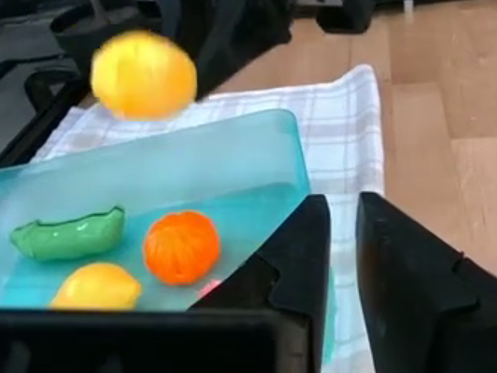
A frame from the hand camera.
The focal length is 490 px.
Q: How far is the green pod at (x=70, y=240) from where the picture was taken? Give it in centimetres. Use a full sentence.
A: The green pod at (x=70, y=240) has a depth from the camera of 36.2cm.
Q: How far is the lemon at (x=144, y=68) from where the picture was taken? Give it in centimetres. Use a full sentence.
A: The lemon at (x=144, y=68) has a depth from the camera of 23.5cm.
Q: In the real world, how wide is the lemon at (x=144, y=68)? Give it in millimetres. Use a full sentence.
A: The physical width of the lemon at (x=144, y=68) comes out to 51mm.
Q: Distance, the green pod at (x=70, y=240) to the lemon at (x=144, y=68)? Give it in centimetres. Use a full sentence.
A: From the green pod at (x=70, y=240) to the lemon at (x=144, y=68) it is 19.4cm.
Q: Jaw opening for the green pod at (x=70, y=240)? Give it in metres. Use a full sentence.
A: The real-world width of the green pod at (x=70, y=240) is close to 0.028m.
